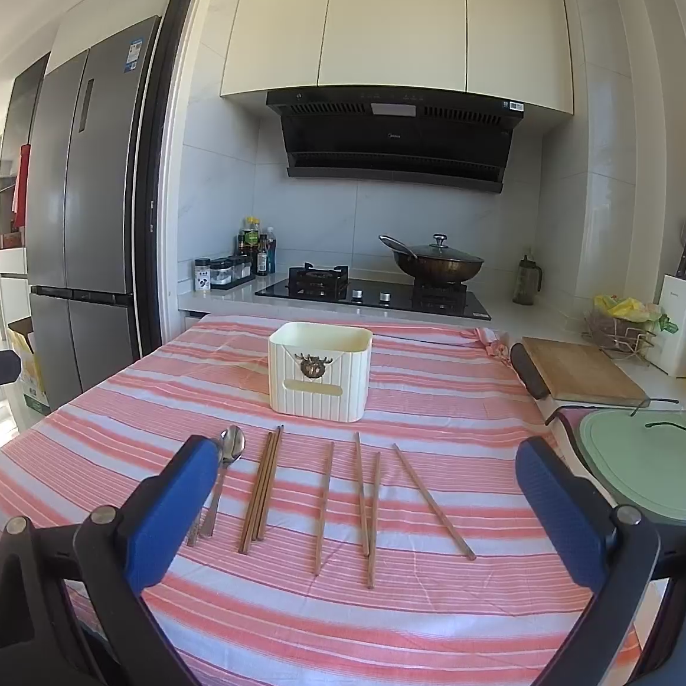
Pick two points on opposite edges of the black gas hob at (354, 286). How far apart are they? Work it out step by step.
True size ~ 70.9 cm
Endpoints: (284, 279), (478, 300)
Apparent size = sqrt((478 - 284)**2 + (300 - 279)**2) = 195 px
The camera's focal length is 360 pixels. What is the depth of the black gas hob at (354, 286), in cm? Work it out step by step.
Depth = focal length * true size / apparent size = 360 * 70.9 / 195 = 130.9 cm
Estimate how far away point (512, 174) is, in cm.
135.7
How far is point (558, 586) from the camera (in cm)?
26.6
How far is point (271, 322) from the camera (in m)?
1.010
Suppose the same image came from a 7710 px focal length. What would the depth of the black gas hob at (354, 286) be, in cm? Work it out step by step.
Depth = focal length * true size / apparent size = 7710 * 70.9 / 195 = 2803.3 cm
